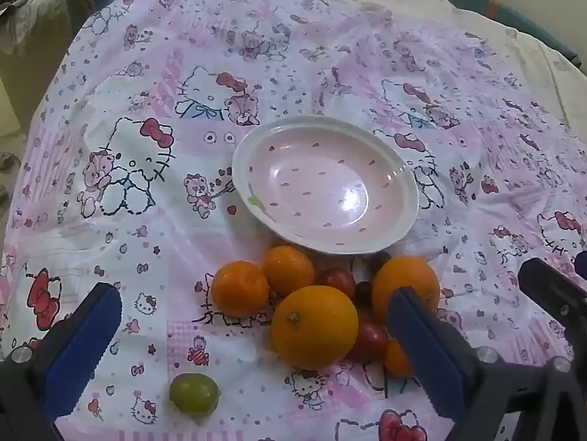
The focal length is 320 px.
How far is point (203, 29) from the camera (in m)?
0.478
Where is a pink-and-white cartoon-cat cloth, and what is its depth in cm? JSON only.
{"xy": [201, 114], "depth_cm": 37.0}
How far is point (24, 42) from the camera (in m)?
0.549
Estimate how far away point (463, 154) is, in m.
0.377
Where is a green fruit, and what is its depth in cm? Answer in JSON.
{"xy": [194, 392], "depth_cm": 16.5}
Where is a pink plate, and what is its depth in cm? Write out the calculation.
Position in the image: (326, 186)
Edges: (233, 151), (417, 217)
Size in pixels = √((417 − 233)² + (217 − 151)²) = 195 px
True size ≈ 20.0 cm
Distance = focal length × true size / size in pixels = 320 × 20.0 / 195 = 32.8 cm
